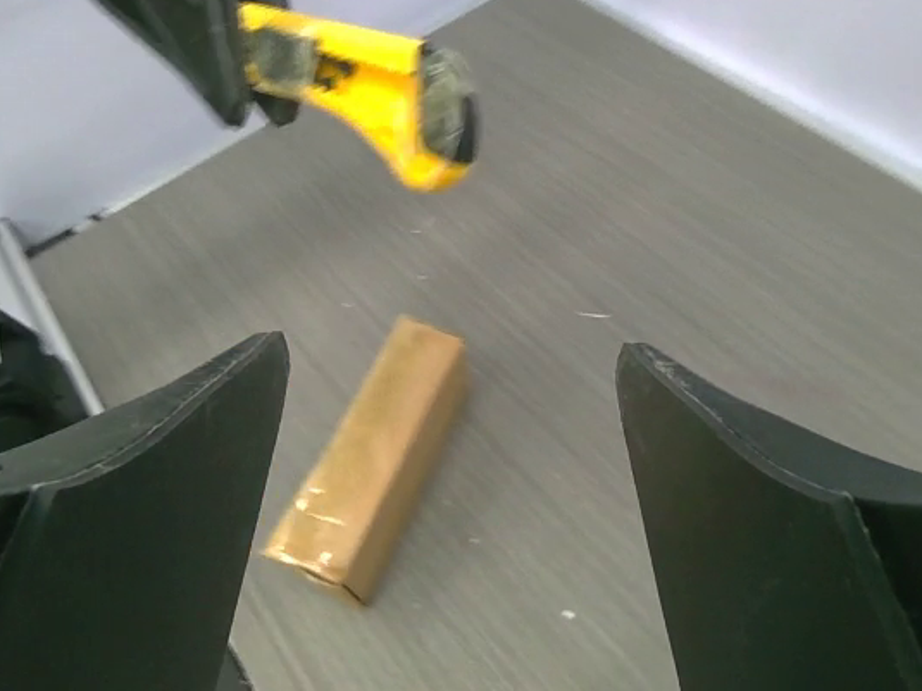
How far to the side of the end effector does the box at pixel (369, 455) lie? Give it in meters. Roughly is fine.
Just about 0.06 m left.
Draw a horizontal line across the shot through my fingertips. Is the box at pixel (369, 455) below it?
Yes.
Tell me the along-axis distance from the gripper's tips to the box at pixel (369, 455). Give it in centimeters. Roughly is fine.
Roughly 10 cm ahead of the tips.
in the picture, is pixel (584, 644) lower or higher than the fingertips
Pixel (584, 644) is lower in the picture.
